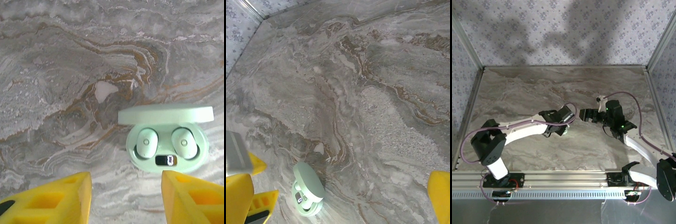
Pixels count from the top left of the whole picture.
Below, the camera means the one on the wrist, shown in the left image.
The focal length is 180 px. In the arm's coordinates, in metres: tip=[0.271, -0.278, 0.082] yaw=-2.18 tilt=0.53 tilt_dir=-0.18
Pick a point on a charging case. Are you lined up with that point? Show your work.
Charging case: at (167, 157)
Going straight down, the gripper lands at: (140, 160)
Gap right in the image: about 0.021 m
Gap up in the image: about 0.003 m
Image right, in the arm's axes = (cos(yaw), sin(yaw)) = (cos(-2.18), sin(-2.18)) = (-0.572, -0.820)
Image up, in the arm's axes = (-sin(yaw), cos(yaw)) = (0.820, -0.572)
Move = gap right * image right + gap up * image up = 0.021 * (-0.572, -0.820) + 0.003 * (0.820, -0.572) = (-0.010, -0.019) m
Target = tip + move = (0.271, -0.278) + (-0.010, -0.019) = (0.261, -0.297) m
Distance to move = sqrt((-0.010)^2 + (-0.019)^2) = 0.021 m
Lined up (within 0.02 m)? 0.021 >= 0.02, so no
